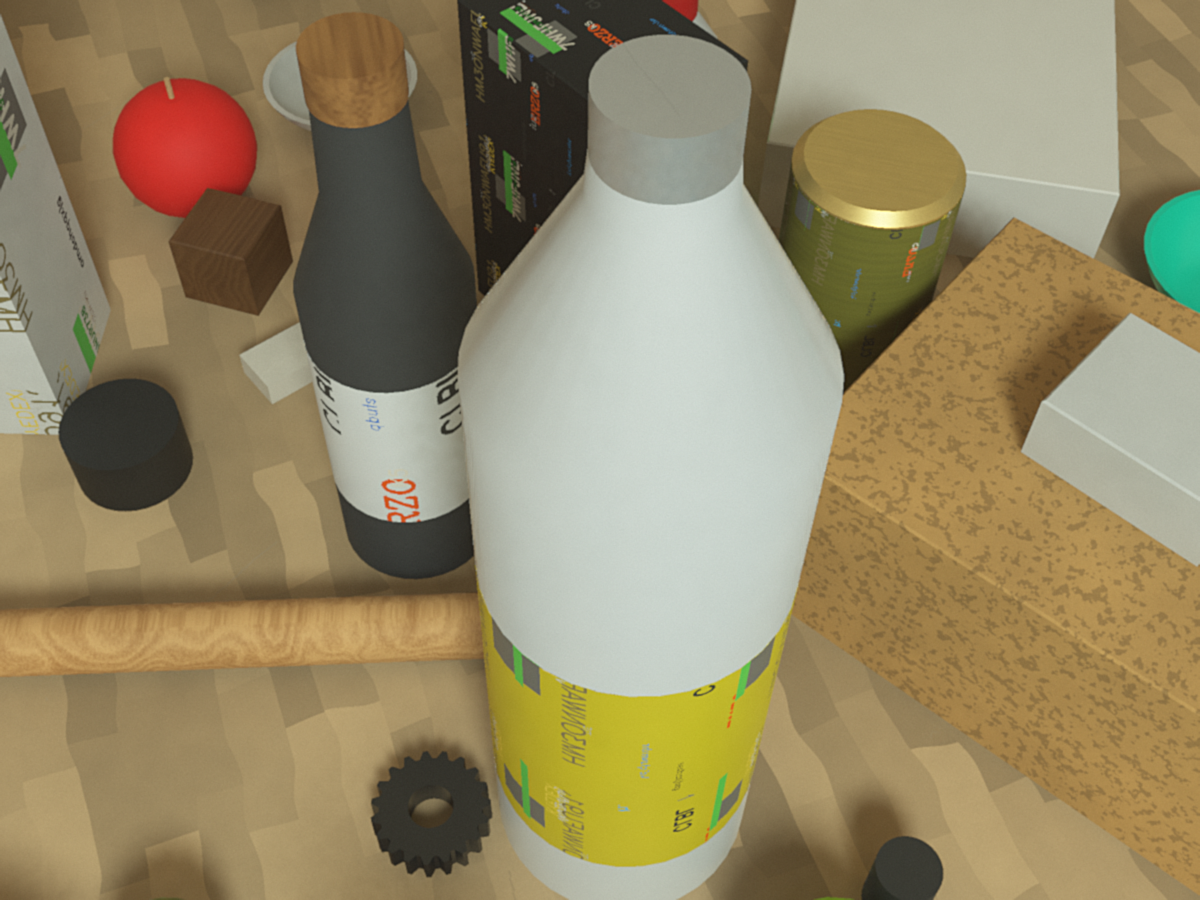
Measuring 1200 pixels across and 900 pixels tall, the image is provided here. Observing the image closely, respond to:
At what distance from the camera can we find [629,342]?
28.1 cm

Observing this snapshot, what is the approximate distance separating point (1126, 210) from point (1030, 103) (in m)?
0.079

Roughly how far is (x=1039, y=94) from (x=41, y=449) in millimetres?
479

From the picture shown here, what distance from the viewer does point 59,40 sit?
765 mm

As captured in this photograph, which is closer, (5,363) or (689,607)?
(689,607)

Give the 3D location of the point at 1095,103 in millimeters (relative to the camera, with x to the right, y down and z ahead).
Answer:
(233, -163, 666)

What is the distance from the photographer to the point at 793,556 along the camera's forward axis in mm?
341

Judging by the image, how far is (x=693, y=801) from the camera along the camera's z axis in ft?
1.378

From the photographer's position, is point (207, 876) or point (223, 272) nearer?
point (207, 876)

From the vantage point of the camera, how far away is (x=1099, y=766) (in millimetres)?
480

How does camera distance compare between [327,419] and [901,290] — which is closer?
[327,419]

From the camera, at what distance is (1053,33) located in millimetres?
699

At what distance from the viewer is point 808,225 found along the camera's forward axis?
0.535 meters

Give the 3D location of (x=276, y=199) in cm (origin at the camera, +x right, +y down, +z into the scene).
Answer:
(-15.8, -12.2, 69.2)

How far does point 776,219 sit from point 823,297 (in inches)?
5.39

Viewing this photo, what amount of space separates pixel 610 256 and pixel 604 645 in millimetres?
106

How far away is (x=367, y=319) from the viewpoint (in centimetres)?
44.6
